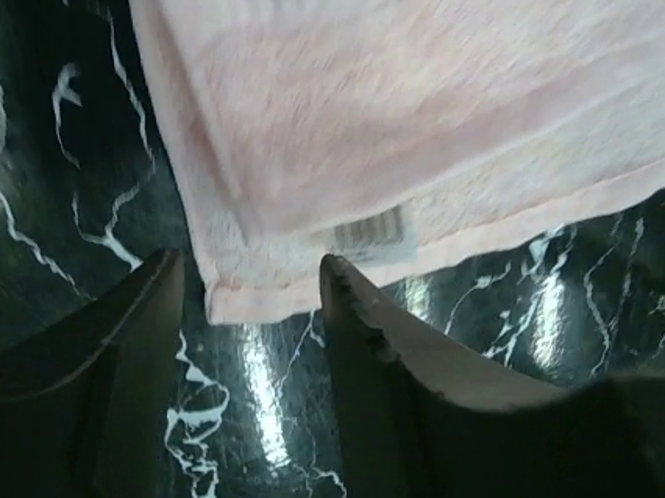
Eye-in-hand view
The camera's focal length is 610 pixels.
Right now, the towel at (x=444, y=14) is 10cm from the gripper tips.
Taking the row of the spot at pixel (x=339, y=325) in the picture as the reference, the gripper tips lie above it.
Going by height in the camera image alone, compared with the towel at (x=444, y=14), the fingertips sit lower.
